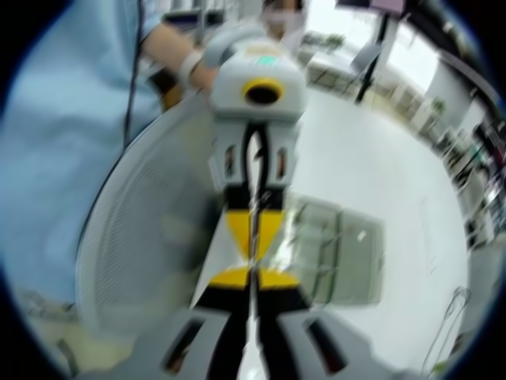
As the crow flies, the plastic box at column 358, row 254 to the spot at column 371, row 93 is 4.176 m.
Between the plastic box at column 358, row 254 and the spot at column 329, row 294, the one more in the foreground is the spot at column 329, row 294.
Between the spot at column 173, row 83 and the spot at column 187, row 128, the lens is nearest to the spot at column 187, row 128.
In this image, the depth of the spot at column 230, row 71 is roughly 0.083 m.
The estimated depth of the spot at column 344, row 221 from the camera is 0.266 m.
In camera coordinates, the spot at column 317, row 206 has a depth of 0.267 m.
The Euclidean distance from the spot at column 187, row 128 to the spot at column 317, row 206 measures 0.256 m.
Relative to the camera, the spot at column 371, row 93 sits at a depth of 2.582 m.
